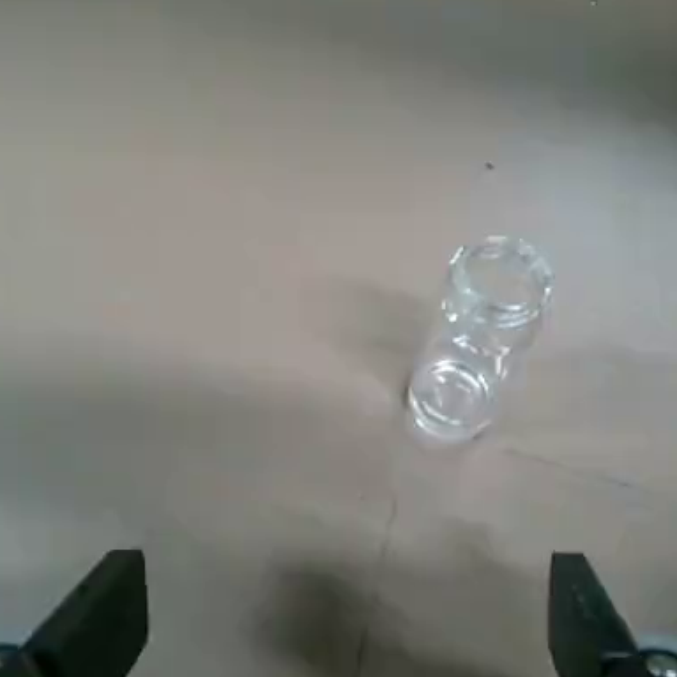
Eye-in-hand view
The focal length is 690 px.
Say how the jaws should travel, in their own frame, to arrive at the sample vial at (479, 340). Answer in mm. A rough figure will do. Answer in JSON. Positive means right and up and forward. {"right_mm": 35, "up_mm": 44, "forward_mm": 56}
